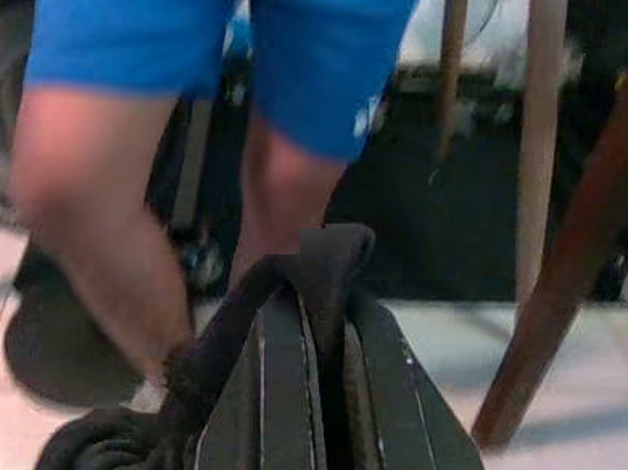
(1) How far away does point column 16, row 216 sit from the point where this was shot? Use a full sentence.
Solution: From the look of it, point column 16, row 216 is 568 mm from the camera.
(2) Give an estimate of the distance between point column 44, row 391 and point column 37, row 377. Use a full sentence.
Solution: distance from point column 44, row 391 to point column 37, row 377 is roughly 29 mm
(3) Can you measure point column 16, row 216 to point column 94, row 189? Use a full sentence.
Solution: The actual distance between point column 16, row 216 and point column 94, row 189 is close to 81 mm.
